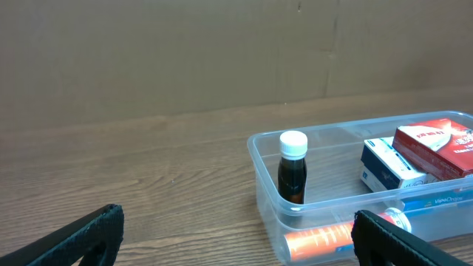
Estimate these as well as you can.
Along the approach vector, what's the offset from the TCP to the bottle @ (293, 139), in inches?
approx. 6.2 inches
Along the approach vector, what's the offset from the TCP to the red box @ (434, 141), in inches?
approx. 6.6 inches
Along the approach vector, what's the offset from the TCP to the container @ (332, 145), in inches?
approx. 8.8 inches
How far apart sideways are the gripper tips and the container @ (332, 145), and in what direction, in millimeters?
right by 133 millimeters
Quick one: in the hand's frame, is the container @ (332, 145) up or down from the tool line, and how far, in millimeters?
down by 88 millimeters
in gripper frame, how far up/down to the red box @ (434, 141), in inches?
down by 2.1 inches
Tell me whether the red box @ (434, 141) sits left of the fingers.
no
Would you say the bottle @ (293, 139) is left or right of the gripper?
right
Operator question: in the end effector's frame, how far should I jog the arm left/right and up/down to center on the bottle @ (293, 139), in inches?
right by 2.4 inches, down by 1.8 inches
